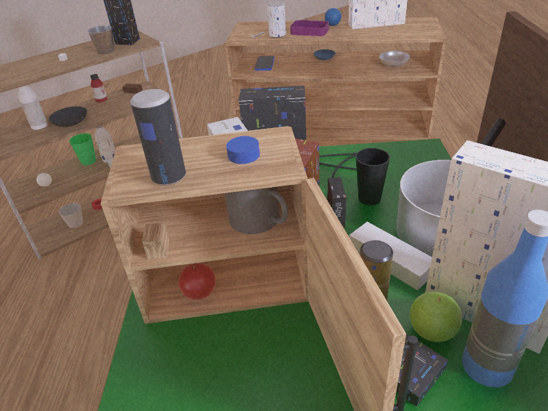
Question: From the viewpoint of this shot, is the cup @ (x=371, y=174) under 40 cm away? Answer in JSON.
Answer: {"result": false}

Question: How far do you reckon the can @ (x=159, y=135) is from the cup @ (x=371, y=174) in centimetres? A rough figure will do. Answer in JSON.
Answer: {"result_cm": 52}

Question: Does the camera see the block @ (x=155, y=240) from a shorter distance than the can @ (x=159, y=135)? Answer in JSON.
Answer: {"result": false}

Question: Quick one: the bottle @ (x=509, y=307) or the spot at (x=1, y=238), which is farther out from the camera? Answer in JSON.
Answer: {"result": "spot at (x=1, y=238)"}

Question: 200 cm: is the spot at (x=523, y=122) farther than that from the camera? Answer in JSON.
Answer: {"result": false}

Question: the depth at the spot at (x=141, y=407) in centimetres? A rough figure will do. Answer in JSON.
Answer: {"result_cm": 72}

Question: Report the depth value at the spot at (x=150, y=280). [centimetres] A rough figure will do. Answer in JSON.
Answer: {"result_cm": 90}

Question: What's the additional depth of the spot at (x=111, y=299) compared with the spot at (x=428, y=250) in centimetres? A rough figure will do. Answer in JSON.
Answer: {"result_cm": 82}

